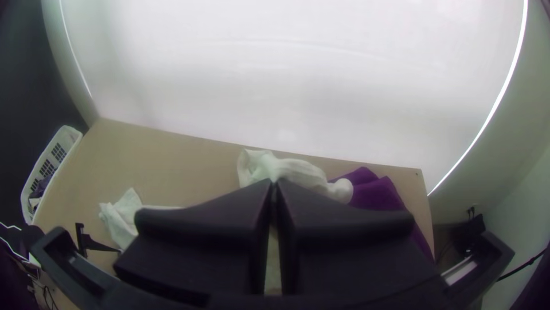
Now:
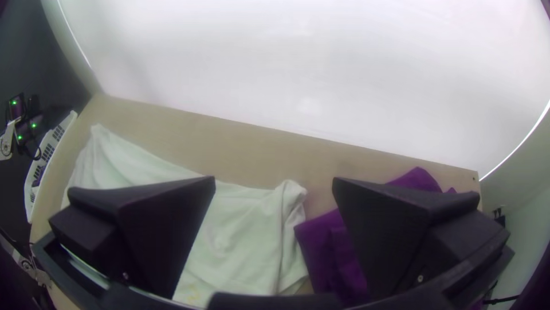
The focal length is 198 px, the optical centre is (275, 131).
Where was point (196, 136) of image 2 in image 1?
[201, 152]
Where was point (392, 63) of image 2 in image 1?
[340, 96]
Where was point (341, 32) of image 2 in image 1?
[303, 78]
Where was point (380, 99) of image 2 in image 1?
[334, 122]
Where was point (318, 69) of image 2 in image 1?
[288, 104]
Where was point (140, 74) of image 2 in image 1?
[143, 102]
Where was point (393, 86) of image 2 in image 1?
[342, 113]
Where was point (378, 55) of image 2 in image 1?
[330, 92]
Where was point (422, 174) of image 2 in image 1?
[363, 169]
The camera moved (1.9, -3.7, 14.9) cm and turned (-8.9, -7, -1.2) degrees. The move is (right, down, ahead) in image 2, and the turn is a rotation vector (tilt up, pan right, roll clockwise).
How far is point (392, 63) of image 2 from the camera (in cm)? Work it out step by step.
In image 1: (340, 96)
Lens distortion: too large to triangulate
Depth by eye ≈ 28.2 cm
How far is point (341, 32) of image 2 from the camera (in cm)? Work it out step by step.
In image 1: (303, 78)
Lens distortion: too large to triangulate
Depth by eye ≈ 27.7 cm
